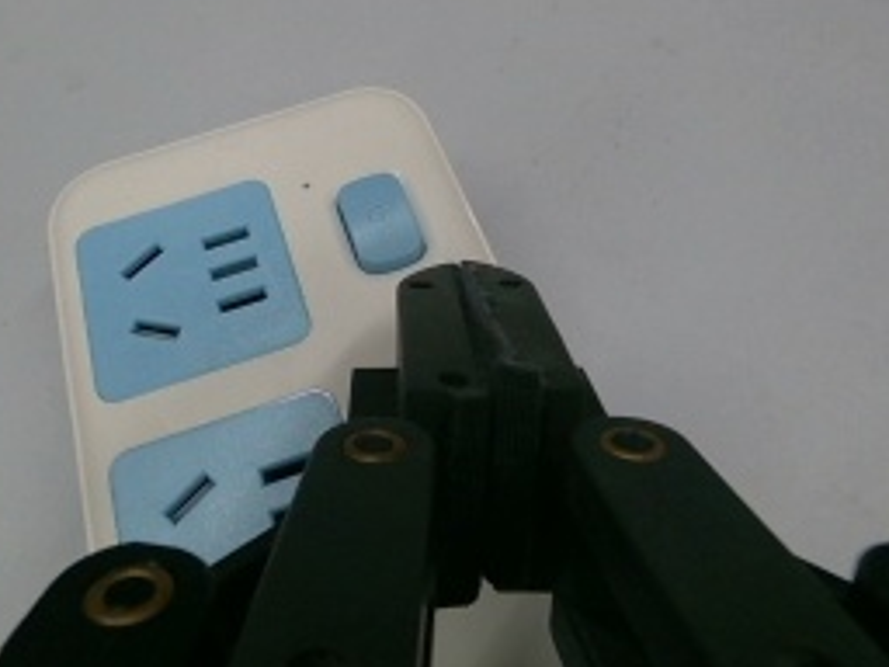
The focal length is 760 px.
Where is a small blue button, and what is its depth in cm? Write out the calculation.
Location: (376, 217)
Endpoints: (347, 235), (412, 212)
Size in pixels = √((412 - 347)² + (235 - 212)²) = 69 px
Physical size ≈ 1.2 cm
Depth = focal length · physical size / size in pixels = 760 · 1.2 / 69 = 13.2 cm
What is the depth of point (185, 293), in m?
0.12
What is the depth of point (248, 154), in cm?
13.6
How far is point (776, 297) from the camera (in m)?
0.15
